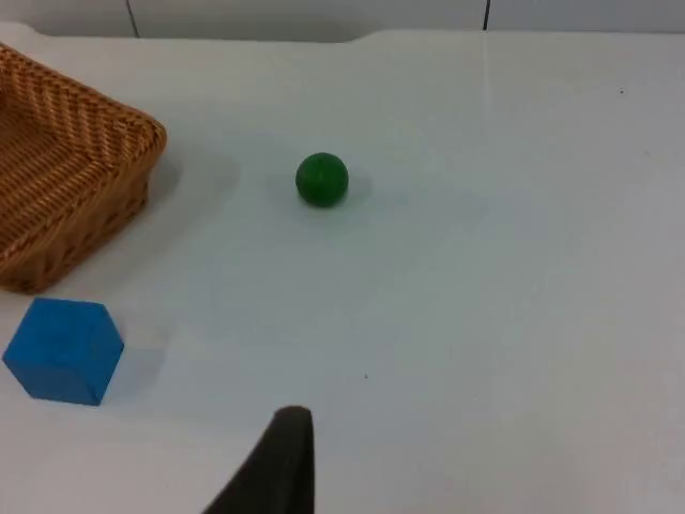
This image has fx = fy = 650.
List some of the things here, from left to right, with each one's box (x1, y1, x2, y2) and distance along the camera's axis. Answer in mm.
- brown wicker basket: [0, 44, 166, 292], 581 mm
- blue cube: [3, 299, 124, 405], 407 mm
- green ball: [295, 153, 349, 208], 533 mm

